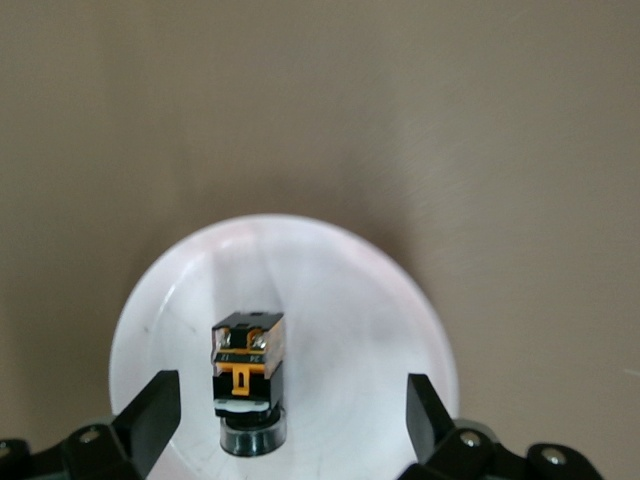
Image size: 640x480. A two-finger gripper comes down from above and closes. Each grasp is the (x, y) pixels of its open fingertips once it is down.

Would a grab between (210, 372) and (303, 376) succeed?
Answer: Yes

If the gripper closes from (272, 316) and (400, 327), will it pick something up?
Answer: No

